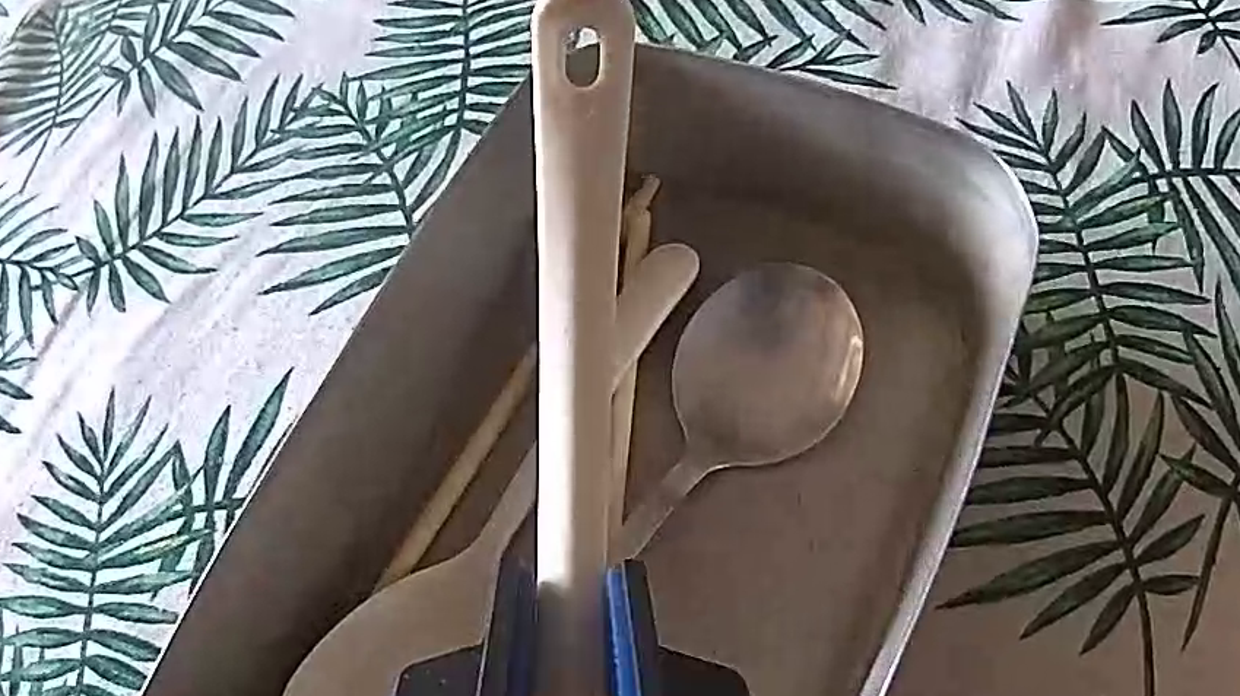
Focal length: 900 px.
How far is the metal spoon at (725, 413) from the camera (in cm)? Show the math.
Physical size ≈ 3.5 cm
Edge pixels: (673, 398), (817, 442)
Apparent size = sqrt((817 - 673)^2 + (442 - 398)^2) = 151 px
Depth = focal length * physical size / apparent size = 900 * 3.5 / 151 = 20.9 cm
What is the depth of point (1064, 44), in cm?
25.4
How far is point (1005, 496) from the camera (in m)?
0.196
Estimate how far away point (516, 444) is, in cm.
22.0
